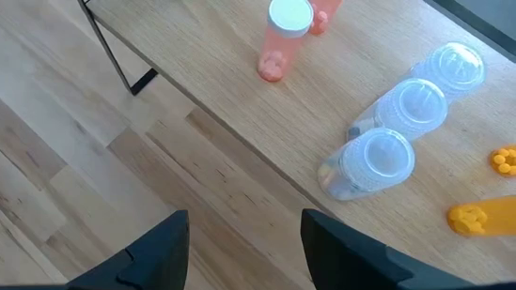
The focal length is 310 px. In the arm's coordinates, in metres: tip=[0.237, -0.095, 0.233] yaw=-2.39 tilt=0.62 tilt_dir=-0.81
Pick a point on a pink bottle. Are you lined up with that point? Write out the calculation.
Pink bottle: pixel (283, 33)
Spot straight below the gripper: (231, 242)
Gap right in the picture ≈ 0.026 m
Gap up in the picture ≈ 0.113 m
Picture right, in the arm's axes = (cos(yaw), sin(yaw)) = (cos(-2.39), sin(-2.39)) = (-0.731, -0.683)
Picture up, in the arm's axes = (-sin(yaw), cos(yaw)) = (0.683, -0.731)
Move = gap right × picture right + gap up × picture up = 0.026 × (-0.731, -0.683) + 0.113 × (0.683, -0.731) = (0.058, -0.100) m
Target = tip + move = (0.237, -0.095) + (0.058, -0.100) = (0.295, -0.195) m
Length of the move = √(0.058² + (-0.100)²) = 0.116 m
Lined up (within 0.02 m)? 0.116 ≥ 0.02, so no
